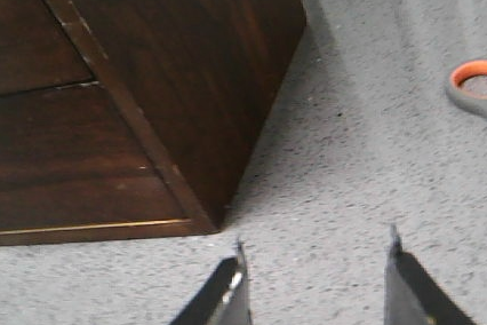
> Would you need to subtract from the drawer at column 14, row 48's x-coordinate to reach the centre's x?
no
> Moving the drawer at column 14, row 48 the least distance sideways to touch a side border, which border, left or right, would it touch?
left
